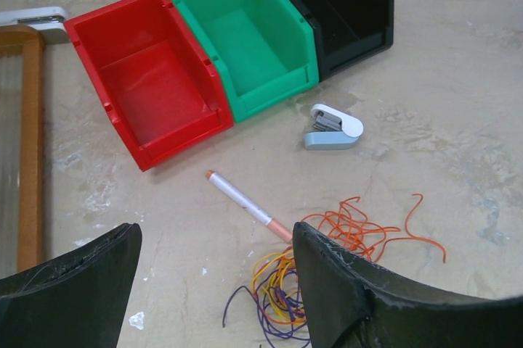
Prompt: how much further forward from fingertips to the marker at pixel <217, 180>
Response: approx. 163 millimeters

